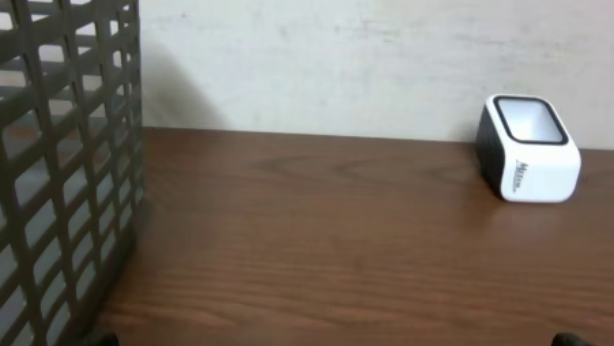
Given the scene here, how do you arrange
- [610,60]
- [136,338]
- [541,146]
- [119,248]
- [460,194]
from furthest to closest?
[610,60] > [460,194] > [541,146] > [119,248] > [136,338]

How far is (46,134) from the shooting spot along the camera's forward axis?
21.1 cm

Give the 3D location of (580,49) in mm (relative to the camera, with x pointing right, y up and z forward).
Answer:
(343, 155, 544)

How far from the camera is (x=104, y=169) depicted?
11.28 inches

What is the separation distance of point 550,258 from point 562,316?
77 millimetres

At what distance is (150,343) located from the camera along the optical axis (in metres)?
0.298

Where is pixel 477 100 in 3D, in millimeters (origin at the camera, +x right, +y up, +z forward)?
(224, 95, 576)

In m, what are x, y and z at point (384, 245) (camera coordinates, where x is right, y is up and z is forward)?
(0.072, -0.068, 0.403)

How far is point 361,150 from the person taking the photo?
0.579m

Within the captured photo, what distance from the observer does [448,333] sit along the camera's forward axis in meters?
0.315

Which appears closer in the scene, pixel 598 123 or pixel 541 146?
pixel 541 146

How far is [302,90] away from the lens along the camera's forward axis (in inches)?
22.62

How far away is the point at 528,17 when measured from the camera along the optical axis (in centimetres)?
52.7

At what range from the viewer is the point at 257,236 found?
16.09 inches

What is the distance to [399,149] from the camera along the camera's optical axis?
0.589 meters

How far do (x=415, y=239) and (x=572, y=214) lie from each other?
0.194 metres

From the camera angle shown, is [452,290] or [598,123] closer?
[452,290]

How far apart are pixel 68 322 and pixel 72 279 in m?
0.026

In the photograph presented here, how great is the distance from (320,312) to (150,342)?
12.1cm

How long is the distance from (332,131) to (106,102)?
357mm

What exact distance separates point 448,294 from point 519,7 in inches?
14.49

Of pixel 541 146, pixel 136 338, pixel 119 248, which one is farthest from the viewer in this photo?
pixel 541 146

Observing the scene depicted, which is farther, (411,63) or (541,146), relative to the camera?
(411,63)
